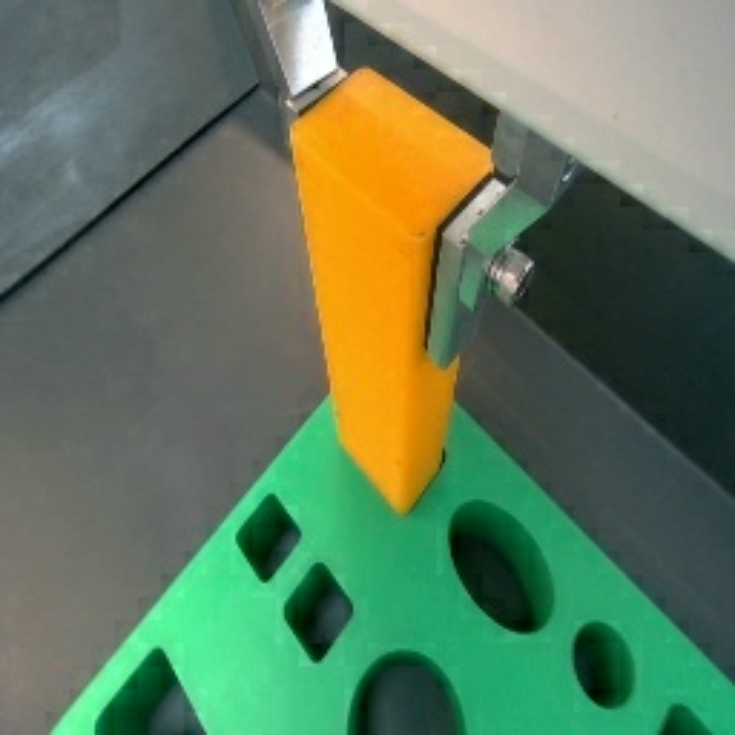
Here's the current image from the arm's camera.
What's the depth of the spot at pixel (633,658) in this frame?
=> Its depth is about 19.6 centimetres.
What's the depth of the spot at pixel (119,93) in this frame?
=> Its depth is about 40.2 centimetres.
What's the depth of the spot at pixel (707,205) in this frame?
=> Its depth is about 6.2 centimetres.
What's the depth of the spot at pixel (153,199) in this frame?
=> Its depth is about 40.4 centimetres.
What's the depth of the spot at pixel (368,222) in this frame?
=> Its depth is about 11.4 centimetres.
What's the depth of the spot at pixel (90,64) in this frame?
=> Its depth is about 39.1 centimetres.
